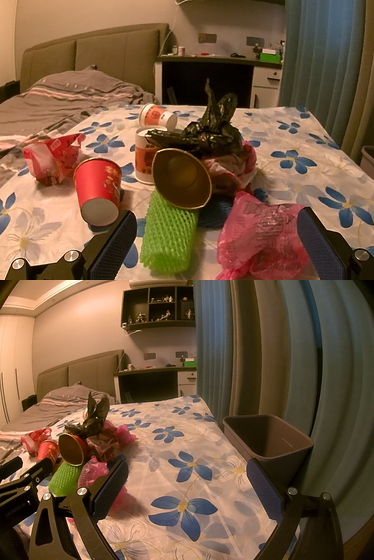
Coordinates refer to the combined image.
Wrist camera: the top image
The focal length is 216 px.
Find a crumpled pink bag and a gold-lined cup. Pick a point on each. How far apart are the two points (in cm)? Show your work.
Crumpled pink bag: pixel (261, 244), depth: about 17.9 cm
Gold-lined cup: pixel (183, 178), depth: about 26.5 cm
Gap in the image plane: about 9.6 cm
Depth gap = 26.5 - 17.9 = 8.6 cm
Total distance = sqrt(gap in the image plane^2 + depth gap^2) = sqrt(9.6^2 + 8.6^2) = 12.9 cm
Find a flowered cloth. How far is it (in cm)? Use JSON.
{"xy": [344, 177], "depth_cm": 39.3}
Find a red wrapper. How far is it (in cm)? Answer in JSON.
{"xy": [52, 159], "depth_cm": 29.1}
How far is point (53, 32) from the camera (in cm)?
159.2
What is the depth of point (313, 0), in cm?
84.7
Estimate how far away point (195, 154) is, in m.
0.284
